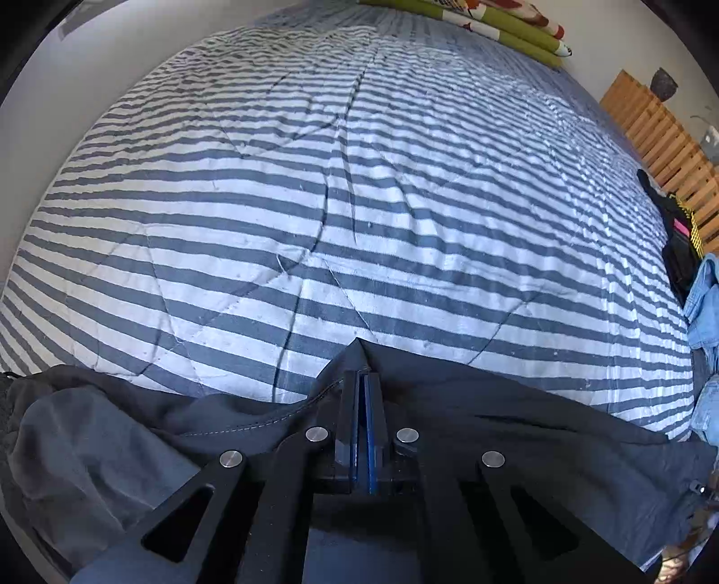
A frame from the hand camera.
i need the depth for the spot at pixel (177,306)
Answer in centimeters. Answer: ~13.3 cm.
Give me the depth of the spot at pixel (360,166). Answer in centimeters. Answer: ~18.2 cm.
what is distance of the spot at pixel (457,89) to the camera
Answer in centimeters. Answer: ~26.0 cm.
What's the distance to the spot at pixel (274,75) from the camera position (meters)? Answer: ~0.231 m.
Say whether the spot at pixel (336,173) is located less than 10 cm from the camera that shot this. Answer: No.
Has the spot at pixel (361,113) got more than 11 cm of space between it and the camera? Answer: Yes.
